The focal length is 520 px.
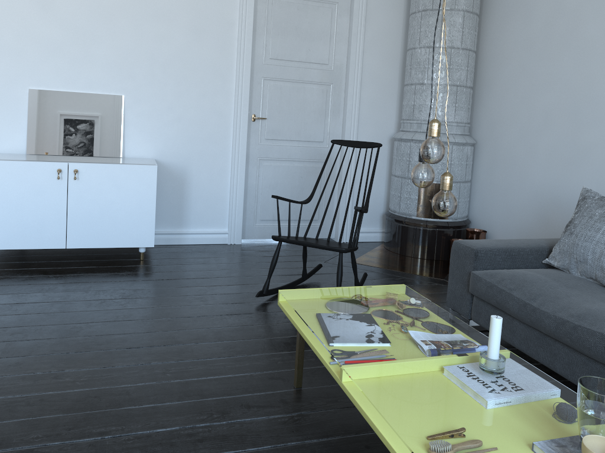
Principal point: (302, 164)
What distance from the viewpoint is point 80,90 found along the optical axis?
4.12m

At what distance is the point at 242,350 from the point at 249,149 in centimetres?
238

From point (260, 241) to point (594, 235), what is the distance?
2.84 meters

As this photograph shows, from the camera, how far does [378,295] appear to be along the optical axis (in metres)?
10.2

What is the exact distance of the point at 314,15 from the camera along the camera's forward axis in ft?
15.5

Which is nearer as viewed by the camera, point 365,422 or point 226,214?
point 365,422

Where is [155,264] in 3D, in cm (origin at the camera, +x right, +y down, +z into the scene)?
(-108, 74, 383)

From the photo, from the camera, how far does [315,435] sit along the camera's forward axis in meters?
1.86

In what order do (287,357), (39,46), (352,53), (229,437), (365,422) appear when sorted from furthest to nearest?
(352,53), (39,46), (287,357), (365,422), (229,437)

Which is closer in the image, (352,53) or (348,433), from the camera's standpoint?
(348,433)

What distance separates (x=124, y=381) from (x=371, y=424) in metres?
1.23

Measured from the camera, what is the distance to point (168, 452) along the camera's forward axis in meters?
1.72

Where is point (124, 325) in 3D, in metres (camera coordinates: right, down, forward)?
(-0.93, 0.84, 2.72)

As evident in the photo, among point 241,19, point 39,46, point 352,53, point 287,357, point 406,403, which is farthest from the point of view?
point 406,403

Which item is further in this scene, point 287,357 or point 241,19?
point 241,19

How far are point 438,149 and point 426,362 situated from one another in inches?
373

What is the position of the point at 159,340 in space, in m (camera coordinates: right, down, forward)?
(-0.71, 0.86, 2.56)

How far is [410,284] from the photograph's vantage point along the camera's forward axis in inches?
148

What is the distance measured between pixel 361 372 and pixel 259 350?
25.7ft

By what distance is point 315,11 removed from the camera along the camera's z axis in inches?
186

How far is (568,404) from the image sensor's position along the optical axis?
9.64 m

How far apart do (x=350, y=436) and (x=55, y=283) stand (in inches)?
89.1

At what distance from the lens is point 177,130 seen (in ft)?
14.4
